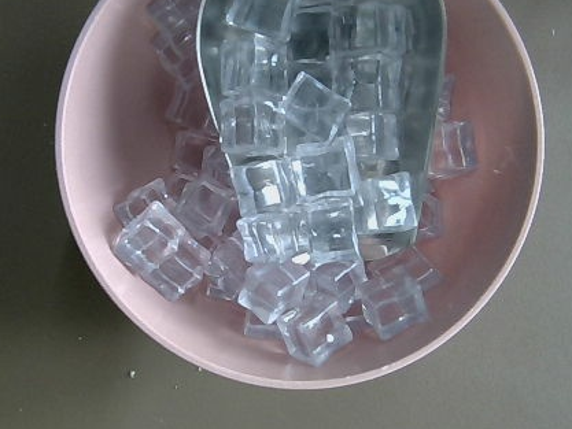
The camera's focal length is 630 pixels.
am i right that the surface at (177, 185) is further from camera than the surface at (563, 198)
A) No B) Yes
=> A
Is it more than 200 mm from the camera to the surface at (169, 421)?
A) Yes B) No
=> A
Any idea how far the surface at (47, 119) is from the surface at (177, 185)?
A) 853 mm B) 90 mm C) 191 mm D) 404 mm
=> B
The surface at (446, 222) — depth?
A) 152 mm B) 319 mm C) 672 mm D) 1416 mm
=> B
